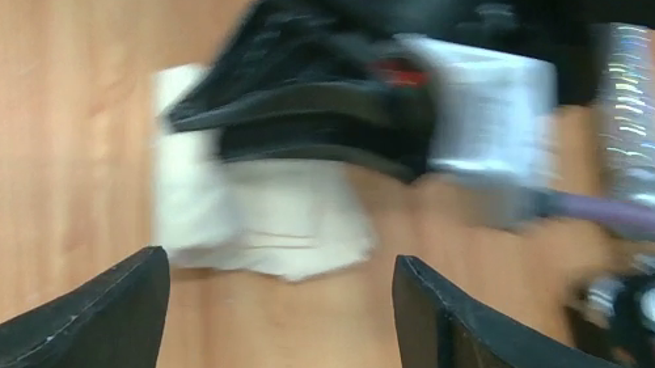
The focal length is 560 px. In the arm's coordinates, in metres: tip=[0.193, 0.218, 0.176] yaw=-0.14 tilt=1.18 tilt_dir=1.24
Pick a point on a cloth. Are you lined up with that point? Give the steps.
Cloth: at (266, 216)
Where the gripper would land if it went straight down: (163, 306)
Offset right in the picture ≈ 0.051 m
Offset up in the picture ≈ 0.051 m
Picture right, in the arm's axes = (cos(yaw), sin(yaw)) = (cos(-0.14), sin(-0.14)) = (0.990, -0.140)
Picture up, in the arm's axes = (-sin(yaw), cos(yaw)) = (0.140, 0.990)
Move = offset right × picture right + offset up × picture up = 0.051 × (0.990, -0.140) + 0.051 × (0.140, 0.990) = (0.058, 0.043) m
Target = tip + move = (0.193, 0.218) + (0.058, 0.043) = (0.251, 0.261) m
Length of the move = √(0.058² + 0.043²) = 0.072 m
Lined up (within 0.02 m)? 0.072 ≥ 0.02, so no
